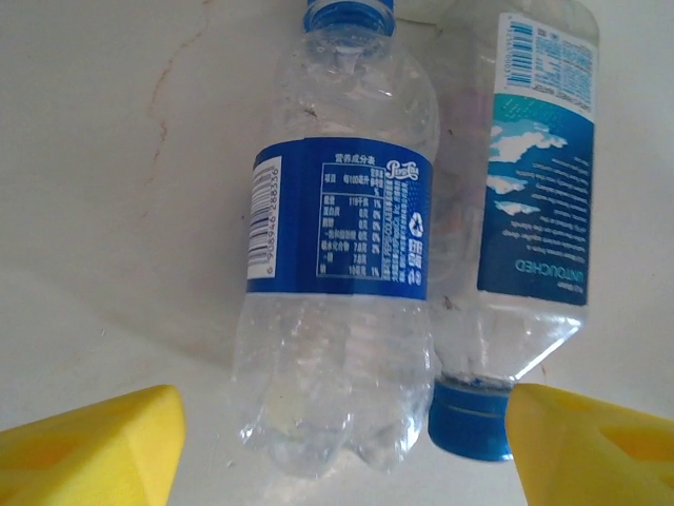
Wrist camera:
Estimate how far from the lens the blue-labelled bottle at x=333, y=374 is.
10.7 cm.
Length of the dark blue label at x=534, y=255 (longest side)?
6.1 cm.
